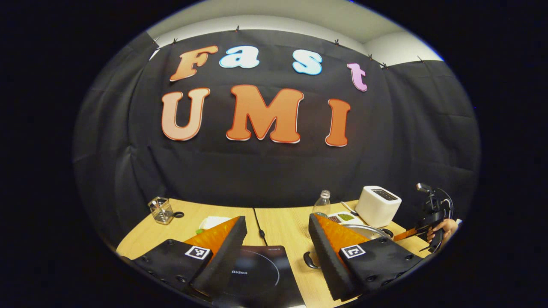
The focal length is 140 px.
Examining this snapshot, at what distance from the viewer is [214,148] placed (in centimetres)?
64.2

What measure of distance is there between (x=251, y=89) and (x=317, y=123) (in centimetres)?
39.6

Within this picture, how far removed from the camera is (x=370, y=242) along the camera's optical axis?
60 millimetres

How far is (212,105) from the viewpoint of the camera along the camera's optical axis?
1.981 ft

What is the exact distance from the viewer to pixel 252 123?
635mm

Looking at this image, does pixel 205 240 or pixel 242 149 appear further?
pixel 242 149

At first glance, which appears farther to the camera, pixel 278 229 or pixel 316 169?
pixel 316 169

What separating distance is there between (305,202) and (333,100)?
0.692 metres

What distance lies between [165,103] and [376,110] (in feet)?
4.540

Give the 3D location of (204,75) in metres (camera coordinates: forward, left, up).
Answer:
(0.581, 0.395, 0.531)

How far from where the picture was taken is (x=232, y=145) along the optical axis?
2.127 ft

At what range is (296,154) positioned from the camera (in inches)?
27.11

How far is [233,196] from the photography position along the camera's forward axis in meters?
0.696

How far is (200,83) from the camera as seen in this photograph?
582mm

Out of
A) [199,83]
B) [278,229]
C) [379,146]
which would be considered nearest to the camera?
[278,229]

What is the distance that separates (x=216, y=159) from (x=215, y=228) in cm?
60.0

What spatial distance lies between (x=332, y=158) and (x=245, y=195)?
0.527m

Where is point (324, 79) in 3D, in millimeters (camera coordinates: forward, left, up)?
(656, -302, 518)

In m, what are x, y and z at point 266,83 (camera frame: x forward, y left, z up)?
(0.624, 0.040, 0.432)

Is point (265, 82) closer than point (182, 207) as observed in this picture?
No

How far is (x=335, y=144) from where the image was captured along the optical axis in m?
0.701

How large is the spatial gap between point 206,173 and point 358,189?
0.964 meters

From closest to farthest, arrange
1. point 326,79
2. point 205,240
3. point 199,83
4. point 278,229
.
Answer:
point 205,240
point 278,229
point 199,83
point 326,79
